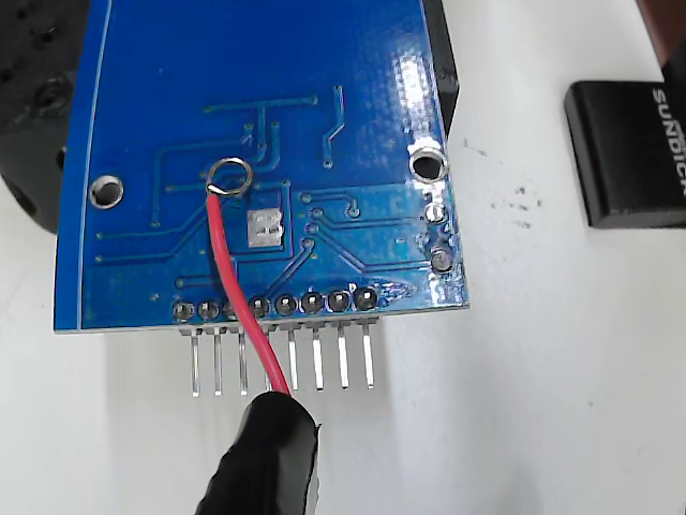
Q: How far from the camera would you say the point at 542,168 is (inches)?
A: Looks like 9.5 inches.
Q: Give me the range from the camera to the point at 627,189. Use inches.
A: Its depth is about 8.9 inches.
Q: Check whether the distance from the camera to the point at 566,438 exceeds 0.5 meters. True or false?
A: False
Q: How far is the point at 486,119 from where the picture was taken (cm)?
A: Roughly 24.8 centimeters.
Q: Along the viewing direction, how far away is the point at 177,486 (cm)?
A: The point at 177,486 sits about 20.4 centimeters away.
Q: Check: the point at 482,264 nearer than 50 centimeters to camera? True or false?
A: True
